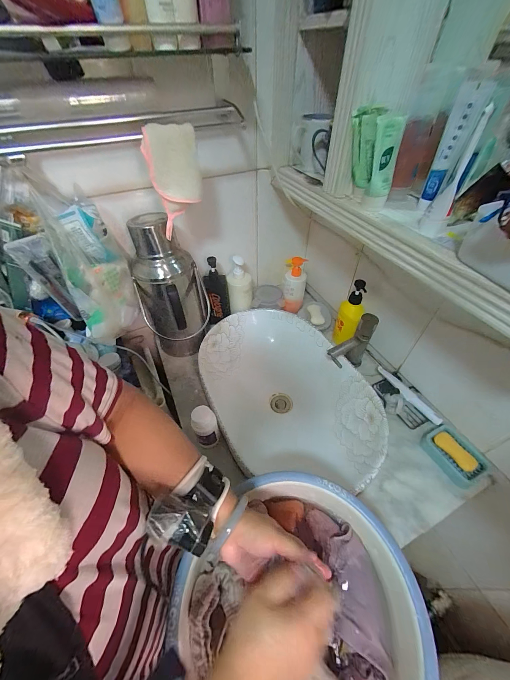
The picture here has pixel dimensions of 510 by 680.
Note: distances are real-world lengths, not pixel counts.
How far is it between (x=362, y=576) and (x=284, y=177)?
832 millimetres

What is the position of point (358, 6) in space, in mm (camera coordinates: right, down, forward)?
(157, -508, 404)

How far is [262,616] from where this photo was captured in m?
0.280

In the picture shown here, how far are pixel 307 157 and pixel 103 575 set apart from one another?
80.5cm

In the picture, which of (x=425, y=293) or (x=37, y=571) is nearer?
(x=37, y=571)

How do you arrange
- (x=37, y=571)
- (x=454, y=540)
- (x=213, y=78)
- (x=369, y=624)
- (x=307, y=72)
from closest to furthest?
(x=37, y=571)
(x=369, y=624)
(x=213, y=78)
(x=307, y=72)
(x=454, y=540)

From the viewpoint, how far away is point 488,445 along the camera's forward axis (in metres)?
0.590

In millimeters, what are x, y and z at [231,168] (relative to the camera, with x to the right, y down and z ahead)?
(-59, -432, 668)

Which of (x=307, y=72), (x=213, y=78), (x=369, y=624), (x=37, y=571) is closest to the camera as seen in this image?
(x=37, y=571)

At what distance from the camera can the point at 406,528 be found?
532 mm

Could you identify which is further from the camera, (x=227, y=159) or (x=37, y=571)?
(x=227, y=159)

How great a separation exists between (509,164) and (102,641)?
724 millimetres

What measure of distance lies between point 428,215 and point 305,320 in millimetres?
494

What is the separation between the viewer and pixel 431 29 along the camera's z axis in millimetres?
418

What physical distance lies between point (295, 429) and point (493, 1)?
0.885 m

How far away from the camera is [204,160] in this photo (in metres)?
0.628

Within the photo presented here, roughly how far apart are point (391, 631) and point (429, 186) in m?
0.692

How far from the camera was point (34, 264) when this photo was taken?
51.6 cm

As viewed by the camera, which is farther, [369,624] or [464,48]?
[464,48]

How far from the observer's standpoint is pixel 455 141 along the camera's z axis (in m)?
0.413

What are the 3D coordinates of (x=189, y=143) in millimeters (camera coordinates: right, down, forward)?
(-123, -367, 495)

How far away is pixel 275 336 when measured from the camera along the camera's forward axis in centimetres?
89.3

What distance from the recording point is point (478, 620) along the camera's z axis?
78.8cm
